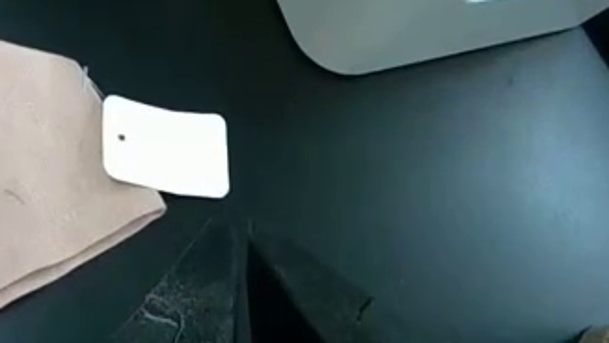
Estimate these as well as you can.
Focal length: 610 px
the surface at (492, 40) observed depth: 295 mm.
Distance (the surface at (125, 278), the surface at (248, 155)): 68 mm.
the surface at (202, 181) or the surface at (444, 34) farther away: The surface at (444, 34).
